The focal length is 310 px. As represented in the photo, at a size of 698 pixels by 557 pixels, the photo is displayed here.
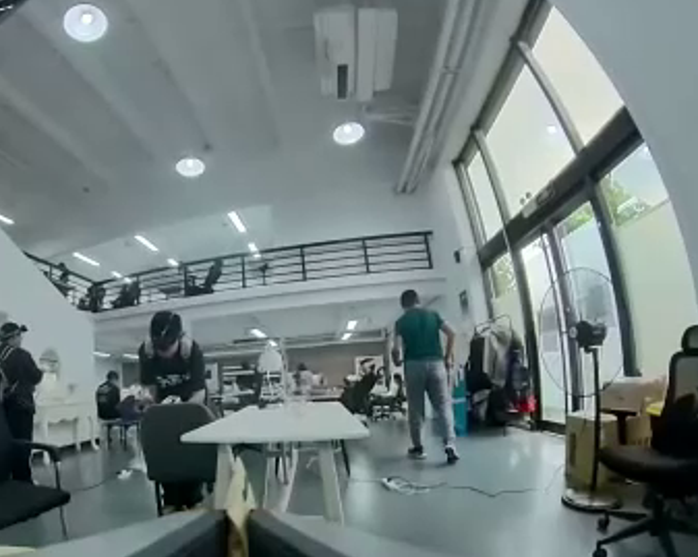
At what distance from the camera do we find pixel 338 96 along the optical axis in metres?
4.300

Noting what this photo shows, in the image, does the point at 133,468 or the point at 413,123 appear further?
the point at 413,123

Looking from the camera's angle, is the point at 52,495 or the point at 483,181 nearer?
the point at 52,495

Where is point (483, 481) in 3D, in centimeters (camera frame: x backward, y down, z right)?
(-213.3, 145.6, 113.6)

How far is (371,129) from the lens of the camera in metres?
6.080

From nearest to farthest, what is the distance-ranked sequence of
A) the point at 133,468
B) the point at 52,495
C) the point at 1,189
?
the point at 52,495 < the point at 133,468 < the point at 1,189

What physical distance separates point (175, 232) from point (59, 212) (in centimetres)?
283.6

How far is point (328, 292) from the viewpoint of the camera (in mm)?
5896

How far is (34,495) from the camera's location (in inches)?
24.56

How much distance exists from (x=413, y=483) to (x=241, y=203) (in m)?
5.966

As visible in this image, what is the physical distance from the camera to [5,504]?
48.4cm

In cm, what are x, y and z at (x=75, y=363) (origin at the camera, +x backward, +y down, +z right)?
(-324.9, 104.4, -386.9)

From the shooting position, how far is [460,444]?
3.358m

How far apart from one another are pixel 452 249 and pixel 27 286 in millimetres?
6425

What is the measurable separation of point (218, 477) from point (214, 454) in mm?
466

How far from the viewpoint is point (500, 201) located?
14.784 ft

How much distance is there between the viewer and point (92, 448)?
2984 mm

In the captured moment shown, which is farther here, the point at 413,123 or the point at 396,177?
the point at 396,177

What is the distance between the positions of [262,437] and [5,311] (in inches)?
151.55

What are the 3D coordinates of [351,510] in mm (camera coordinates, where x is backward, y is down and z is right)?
(-1687, 1447, 102)

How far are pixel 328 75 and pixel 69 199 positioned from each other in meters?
5.813

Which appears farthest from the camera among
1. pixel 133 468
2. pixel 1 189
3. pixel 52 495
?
pixel 1 189

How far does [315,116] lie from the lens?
5.738 meters
